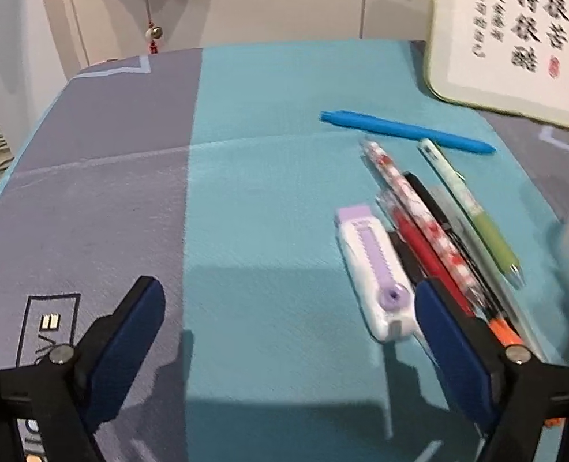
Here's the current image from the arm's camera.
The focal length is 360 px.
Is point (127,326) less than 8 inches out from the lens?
Yes
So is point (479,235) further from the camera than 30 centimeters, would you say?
No
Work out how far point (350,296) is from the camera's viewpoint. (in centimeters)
17.6 centimeters
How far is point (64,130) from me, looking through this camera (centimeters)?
27.1 centimeters
